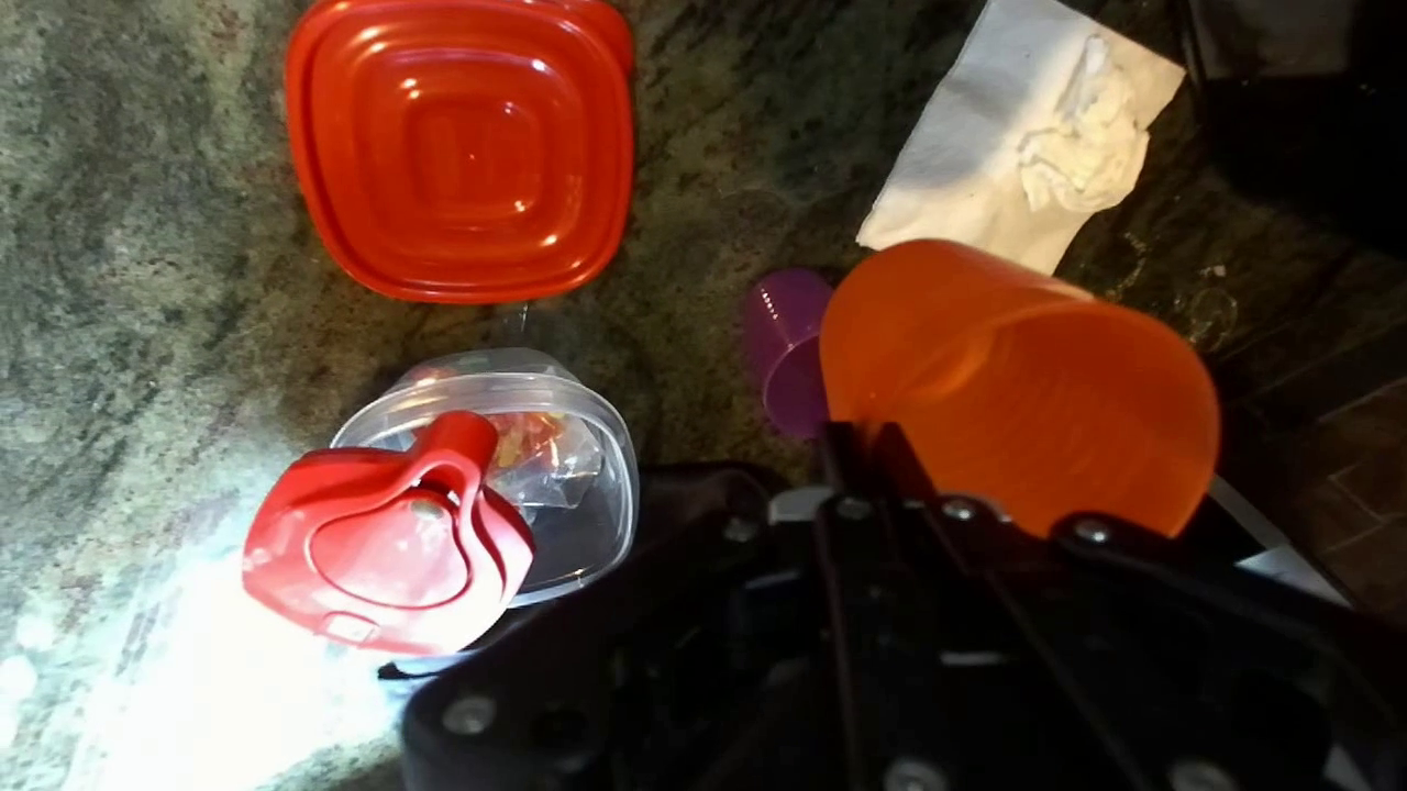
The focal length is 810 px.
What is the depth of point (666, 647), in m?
0.103
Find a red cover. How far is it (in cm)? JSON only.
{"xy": [389, 548], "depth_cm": 40.6}
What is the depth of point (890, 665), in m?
0.086
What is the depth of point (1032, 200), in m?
0.478
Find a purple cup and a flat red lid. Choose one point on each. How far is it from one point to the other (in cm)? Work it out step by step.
Purple cup: at (782, 329), depth: about 43.9 cm
Flat red lid: at (468, 154), depth: about 39.8 cm
Offset in the image plane: about 17.9 cm
Depth offset = 43.9 - 39.8 = 4.1 cm
Straight-line distance = sqrt(offset in the image plane^2 + depth offset^2) = sqrt(17.9^2 + 4.1^2) = 18.4 cm
